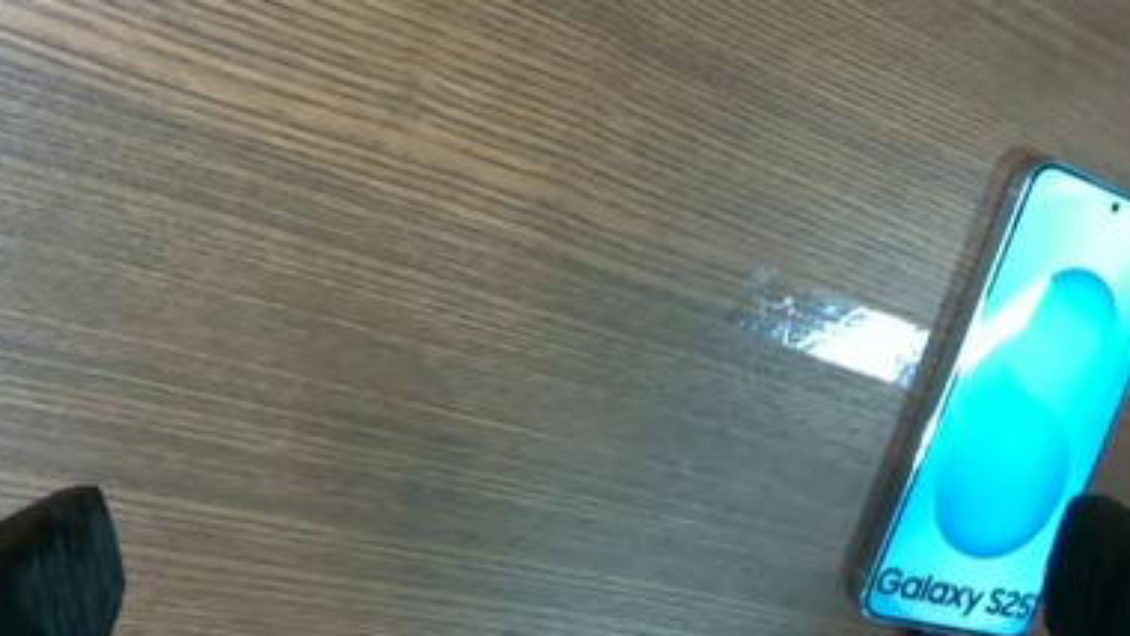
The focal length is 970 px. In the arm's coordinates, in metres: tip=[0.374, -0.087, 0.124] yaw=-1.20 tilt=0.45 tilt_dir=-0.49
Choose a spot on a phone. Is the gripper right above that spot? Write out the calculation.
Phone: pixel (1083, 260)
Going straight down, the gripper lands at: (390, 249)
Offset right in the picture ≈ 0.202 m
Offset up in the picture ≈ -0.015 m
Picture right, in the arm's axes = (cos(yaw), sin(yaw)) = (cos(-1.20), sin(-1.20)) = (0.362, -0.932)
Picture up, in the arm's axes = (-sin(yaw), cos(yaw)) = (0.932, 0.362)
Move = offset right × picture right + offset up × picture up = 0.202 × (0.362, -0.932) + (-0.015) × (0.932, 0.362) = (0.059, -0.194) m
Target = tip + move = (0.374, -0.087) + (0.059, -0.194) = (0.433, -0.281) m
Length of the move = √(0.059² + (-0.194)²) = 0.203 m
Lined up (within 0.02 m)? 0.203 ≥ 0.02, so no
